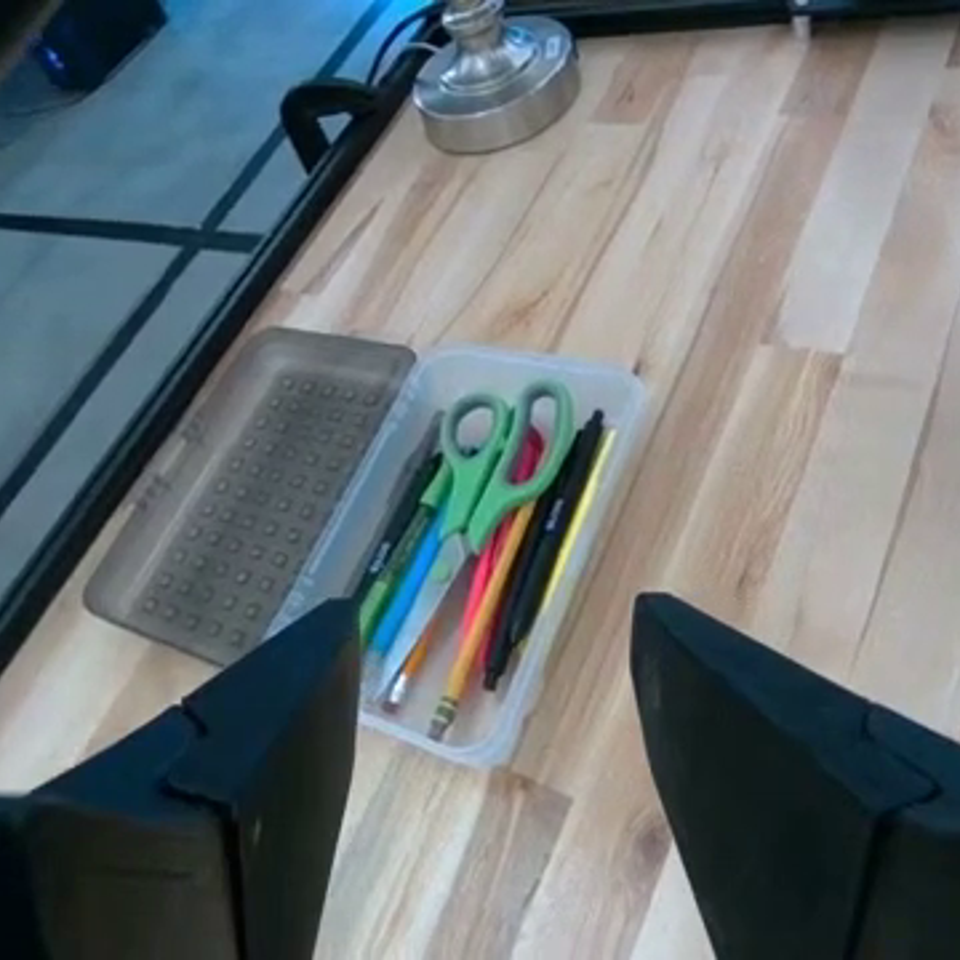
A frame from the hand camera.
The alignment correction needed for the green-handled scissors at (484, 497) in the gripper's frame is 0.02 m right and 0.10 m down.
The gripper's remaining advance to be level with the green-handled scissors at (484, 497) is 0.32 m.
